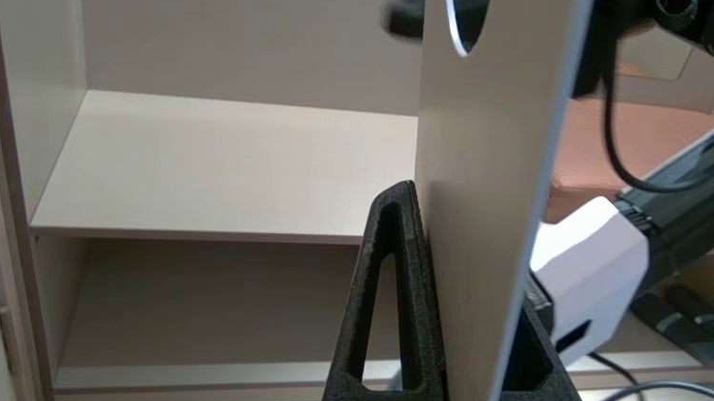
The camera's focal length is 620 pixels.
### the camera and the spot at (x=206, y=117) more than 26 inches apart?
yes

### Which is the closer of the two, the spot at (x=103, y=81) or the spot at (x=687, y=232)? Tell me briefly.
It's the spot at (x=687, y=232).

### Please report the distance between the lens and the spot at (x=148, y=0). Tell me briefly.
Estimated at 43.8 inches.

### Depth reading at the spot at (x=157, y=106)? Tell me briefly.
Approximately 46.3 inches.

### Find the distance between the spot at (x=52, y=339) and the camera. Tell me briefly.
The depth is 38.0 inches.

